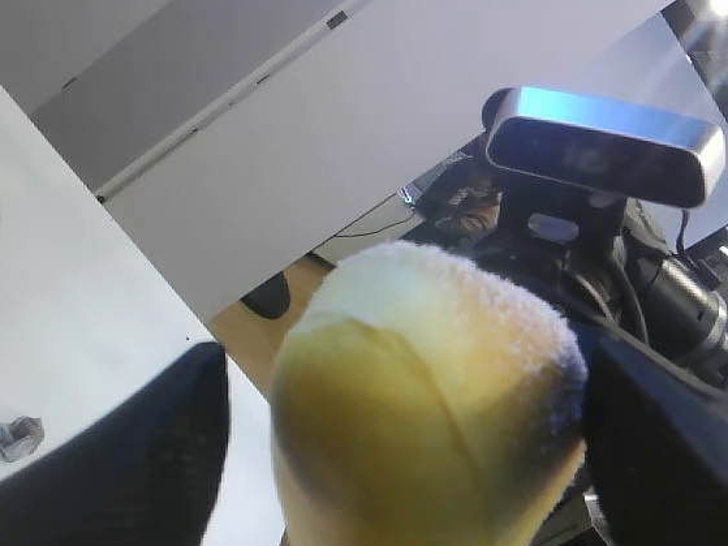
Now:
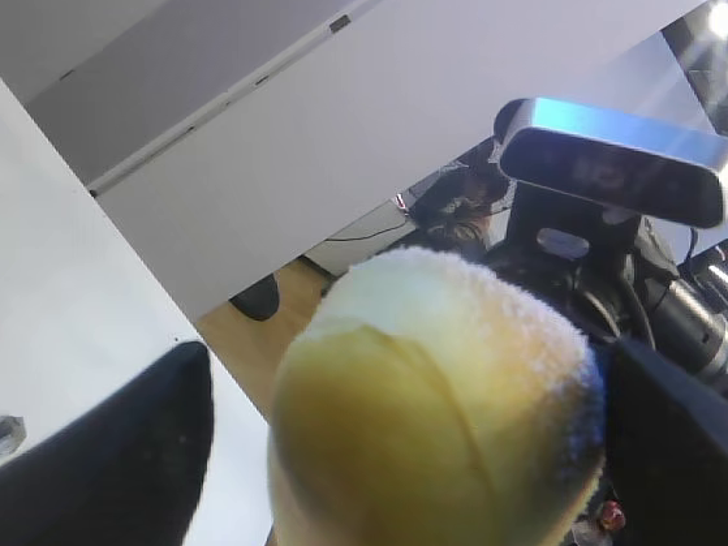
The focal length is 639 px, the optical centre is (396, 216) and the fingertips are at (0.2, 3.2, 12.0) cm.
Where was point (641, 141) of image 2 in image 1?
[623, 126]
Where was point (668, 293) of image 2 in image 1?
[661, 272]
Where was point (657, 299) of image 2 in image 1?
[650, 278]
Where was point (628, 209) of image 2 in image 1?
[613, 192]
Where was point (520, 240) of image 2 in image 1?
[509, 227]
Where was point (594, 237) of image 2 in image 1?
[583, 221]
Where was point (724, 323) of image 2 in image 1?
[719, 300]
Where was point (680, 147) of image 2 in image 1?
[660, 131]
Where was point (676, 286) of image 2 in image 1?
[669, 264]
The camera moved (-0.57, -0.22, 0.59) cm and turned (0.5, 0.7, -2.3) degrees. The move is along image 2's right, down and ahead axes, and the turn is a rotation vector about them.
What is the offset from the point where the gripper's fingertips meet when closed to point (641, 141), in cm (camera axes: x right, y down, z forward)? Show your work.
Match in image 1: (623, 126)
Lens distortion: small
Without the rotation = (623, 126) rotated by (-0.5, -0.7, 2.3) degrees = (617, 141)
Disparity in x = 617 - 641 = -24 px
Pixels from centre = 617 - 396 = 221 px
Depth = (focal length * move right - pixels from centre * move ahead) / disparity = (639 * (-0.57) - 221 * 0.59) / (-24) = (-364.23 - 130.39) / (-24) = -494.62 / (-24) = 20.6 cm
Right of the camera = (x - centre x) * depth / focal length = (641 - 396) * 20.6 / 639 = 7.9 cm
Down from the camera = (y - centre y) * depth / focal length = (141 - 216) * 20.6 / 639 = -2.4 cm
Offset = (right, down, depth) - fingertips = (7.9, -2.4, 20.6) - (0.2, 3.2, 12.0) = (7.7, -5.6, 8.6) cm
Would the fingertips close on that exact spot? no
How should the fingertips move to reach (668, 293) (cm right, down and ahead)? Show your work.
Match in image 1: (661, 272)
Lens distortion: small
Without the rotation = (661, 272) rotated by (-0.5, -0.7, 2.3) degrees = (650, 288)
Disparity in x = 650 - 668 = -18 px
Pixels from centre = 650 - 396 = 254 px
Depth = (focal length * move right - pixels from centre * move ahead) / disparity = (639 * (-0.57) - 254 * 0.59) / (-18) = (-364.23 - 149.86) / (-18) = -514.09 / (-18) = 28.6 cm
Right of the camera = (x - centre x) * depth / focal length = (668 - 396) * 28.6 / 639 = 12.2 cm
Down from the camera = (y - centre y) * depth / focal length = (293 - 216) * 28.6 / 639 = 3.4 cm
Offset = (right, down, depth) - fingertips = (12.2, 3.4, 28.6) - (0.2, 3.2, 12.0) = (12.0, 0.2, 16.6) cm
Would the fingertips close on that exact spot? no
